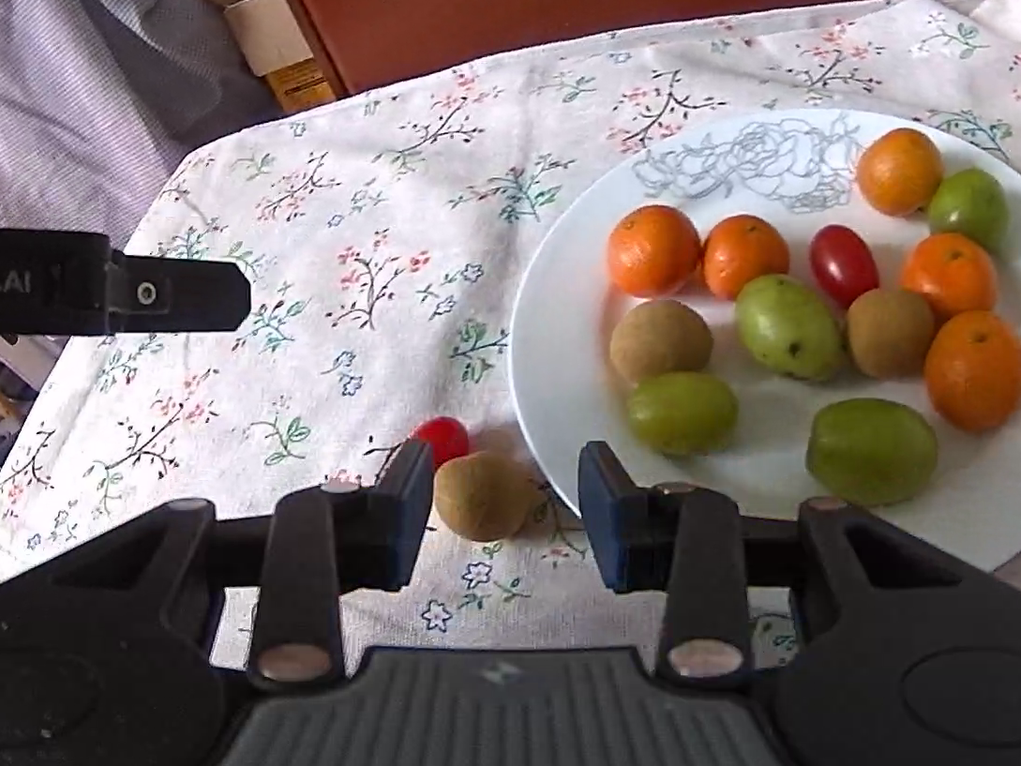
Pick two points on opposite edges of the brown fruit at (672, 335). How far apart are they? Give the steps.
Actual size ≈ 3.1 cm
Endpoints: (609, 350), (708, 328)
Size in pixels = √((708 - 609)² + (350 - 328)²) = 101 px
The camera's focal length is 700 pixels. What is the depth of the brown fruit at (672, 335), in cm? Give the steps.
Depth = focal length × actual size / size in pixels = 700 × 3.1 / 101 = 21.5 cm
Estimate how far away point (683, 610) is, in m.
0.07
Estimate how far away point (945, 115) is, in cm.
24.8
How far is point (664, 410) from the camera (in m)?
0.19
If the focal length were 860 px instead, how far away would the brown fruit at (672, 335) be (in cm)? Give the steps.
Depth = focal length × actual size / size in pixels = 860 × 3.1 / 101 = 26.4 cm
